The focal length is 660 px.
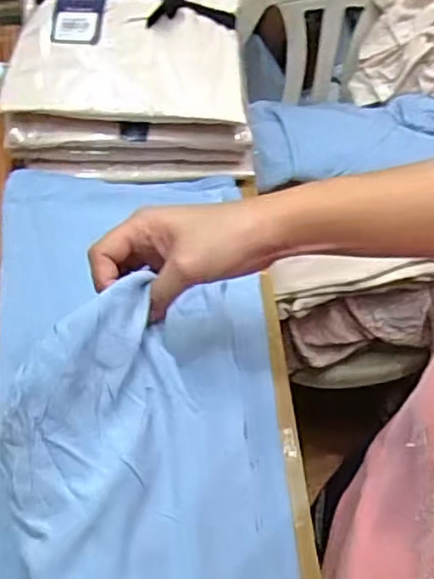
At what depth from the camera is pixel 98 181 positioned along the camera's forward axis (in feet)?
1.945

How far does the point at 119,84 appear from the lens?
0.566 metres

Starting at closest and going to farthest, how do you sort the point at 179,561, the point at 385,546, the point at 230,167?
1. the point at 385,546
2. the point at 179,561
3. the point at 230,167

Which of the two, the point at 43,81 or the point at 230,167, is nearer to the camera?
the point at 43,81

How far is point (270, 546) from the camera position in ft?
1.382

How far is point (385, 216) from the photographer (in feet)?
1.353

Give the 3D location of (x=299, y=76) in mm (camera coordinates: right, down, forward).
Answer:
(148, -386, 1245)

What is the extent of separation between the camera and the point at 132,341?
1.328 ft

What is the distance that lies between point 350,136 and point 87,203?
0.470 metres

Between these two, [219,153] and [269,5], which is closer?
[219,153]

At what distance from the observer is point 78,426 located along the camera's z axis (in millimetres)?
385

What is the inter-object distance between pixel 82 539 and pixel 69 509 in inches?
0.73

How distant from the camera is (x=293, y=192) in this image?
413 millimetres

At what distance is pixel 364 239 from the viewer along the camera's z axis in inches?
16.44

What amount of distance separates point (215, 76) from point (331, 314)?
0.463m

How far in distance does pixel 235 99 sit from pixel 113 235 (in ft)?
0.760

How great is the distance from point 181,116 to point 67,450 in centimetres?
31.2

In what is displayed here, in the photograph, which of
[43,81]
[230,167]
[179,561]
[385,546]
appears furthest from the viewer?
[230,167]

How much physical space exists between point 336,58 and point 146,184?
29.35 inches

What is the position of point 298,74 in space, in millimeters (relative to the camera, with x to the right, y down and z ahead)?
(145, -386, 1232)

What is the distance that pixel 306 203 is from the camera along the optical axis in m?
0.409

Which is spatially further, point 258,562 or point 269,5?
point 269,5

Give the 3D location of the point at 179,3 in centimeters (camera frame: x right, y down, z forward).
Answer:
(-3.6, -26.0, 62.0)
